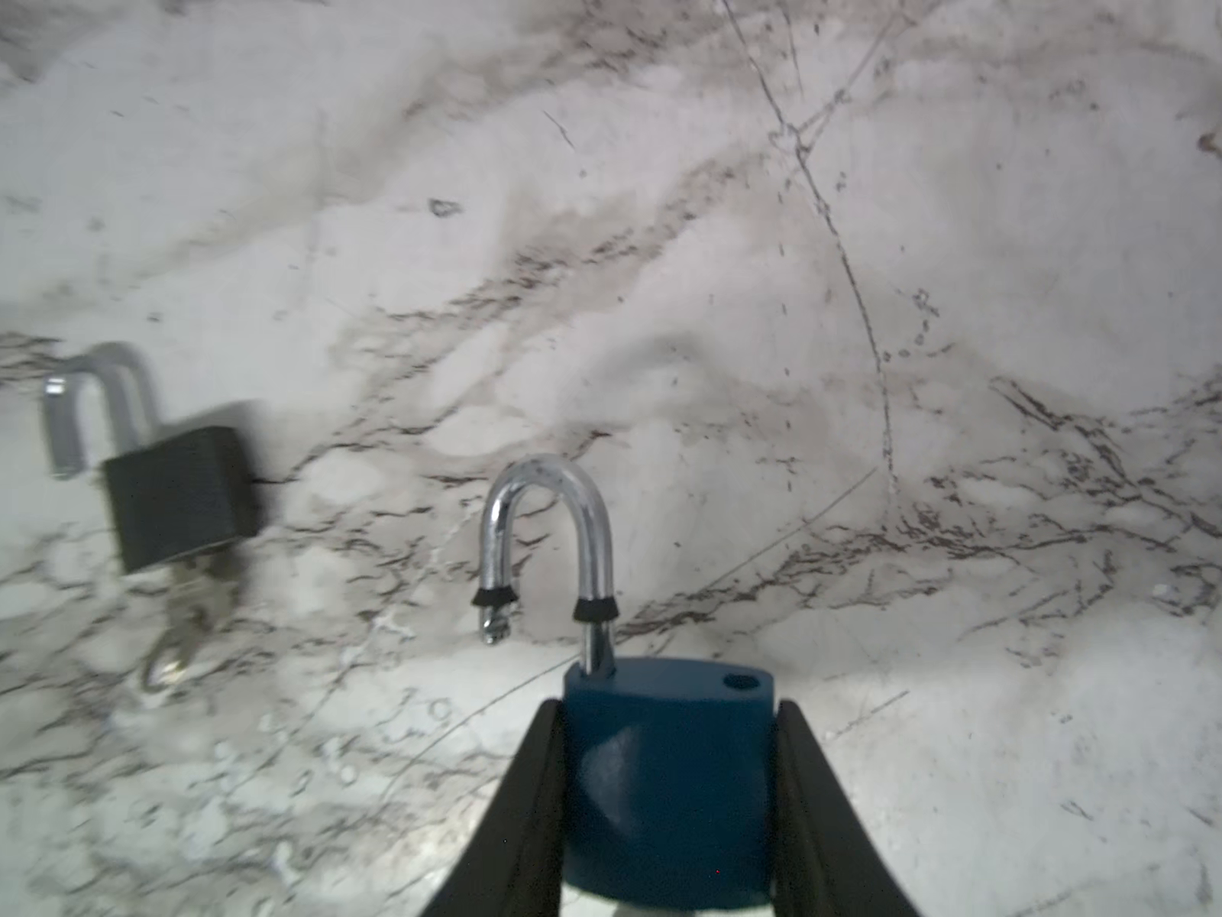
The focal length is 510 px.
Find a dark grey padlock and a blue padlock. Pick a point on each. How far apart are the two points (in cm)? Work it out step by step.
Dark grey padlock: pixel (180, 482), depth ≈ 13.0 cm
Blue padlock: pixel (669, 724), depth ≈ 8.4 cm
Difference across the image ≈ 12.9 cm
Depth difference = 13.0 − 8.4 = 4.6 cm
Total distance = √(difference across the image² + depth difference²) = √(12.9² + 4.6²) = 13.7 cm
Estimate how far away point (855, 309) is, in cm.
13.9
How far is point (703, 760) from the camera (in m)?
0.083
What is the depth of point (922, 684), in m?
0.133
